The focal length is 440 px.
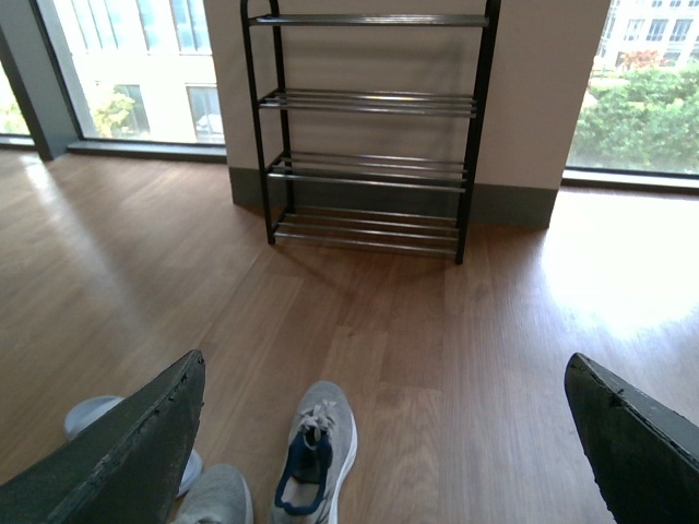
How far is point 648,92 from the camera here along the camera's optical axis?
1.52m

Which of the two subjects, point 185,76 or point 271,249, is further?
point 185,76

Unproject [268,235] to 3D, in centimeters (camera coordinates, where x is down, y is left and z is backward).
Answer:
(-8.4, 21.7, -115.7)

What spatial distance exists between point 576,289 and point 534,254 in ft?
0.54

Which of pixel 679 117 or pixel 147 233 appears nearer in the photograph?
pixel 147 233

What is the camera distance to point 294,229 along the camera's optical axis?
123.3cm

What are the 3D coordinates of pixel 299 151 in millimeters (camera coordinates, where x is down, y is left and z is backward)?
(-346, 149, -1300)

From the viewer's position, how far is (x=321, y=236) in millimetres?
1208

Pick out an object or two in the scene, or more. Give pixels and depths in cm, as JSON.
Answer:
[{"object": "slipper", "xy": [85, 413], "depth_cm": 70.4}]

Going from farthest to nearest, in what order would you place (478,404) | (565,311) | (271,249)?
(271,249) > (565,311) > (478,404)

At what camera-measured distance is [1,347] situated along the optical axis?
82.6cm

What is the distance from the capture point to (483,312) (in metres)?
0.91

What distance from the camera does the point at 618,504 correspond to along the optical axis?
82 millimetres

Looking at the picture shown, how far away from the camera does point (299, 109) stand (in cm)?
116.0

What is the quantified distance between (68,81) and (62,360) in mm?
1483

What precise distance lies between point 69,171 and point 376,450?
1555 millimetres

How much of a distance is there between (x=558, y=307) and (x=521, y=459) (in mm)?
404

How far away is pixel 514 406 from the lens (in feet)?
2.33
